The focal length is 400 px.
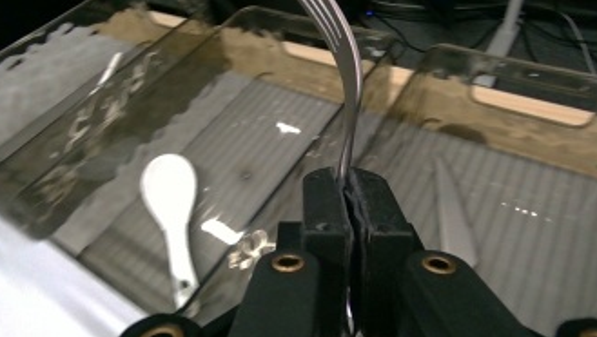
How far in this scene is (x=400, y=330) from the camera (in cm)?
7.3

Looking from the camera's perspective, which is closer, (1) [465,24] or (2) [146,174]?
(2) [146,174]

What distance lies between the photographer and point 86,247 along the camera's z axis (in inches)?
12.32

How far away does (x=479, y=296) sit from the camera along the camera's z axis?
0.199 ft

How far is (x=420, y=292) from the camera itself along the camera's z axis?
0.063 meters

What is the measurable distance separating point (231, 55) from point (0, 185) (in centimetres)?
24.1

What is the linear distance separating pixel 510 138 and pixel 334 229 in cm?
29.0

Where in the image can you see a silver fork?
(340, 62)

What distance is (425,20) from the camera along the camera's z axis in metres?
1.561

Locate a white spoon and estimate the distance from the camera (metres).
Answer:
(171, 202), 0.309 metres

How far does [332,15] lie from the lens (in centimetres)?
8.8

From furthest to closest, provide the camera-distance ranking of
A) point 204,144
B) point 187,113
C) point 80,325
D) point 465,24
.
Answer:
1. point 465,24
2. point 187,113
3. point 204,144
4. point 80,325

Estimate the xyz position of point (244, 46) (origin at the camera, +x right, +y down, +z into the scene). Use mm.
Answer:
(-56, -126, 407)

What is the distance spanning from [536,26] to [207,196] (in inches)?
62.75

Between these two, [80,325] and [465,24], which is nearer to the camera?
[80,325]

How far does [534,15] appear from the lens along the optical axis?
150.7 centimetres

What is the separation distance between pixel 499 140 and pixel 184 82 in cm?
29.4

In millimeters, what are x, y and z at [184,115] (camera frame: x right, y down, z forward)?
(-115, -54, 399)

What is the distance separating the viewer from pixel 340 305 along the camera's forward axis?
7.8 centimetres
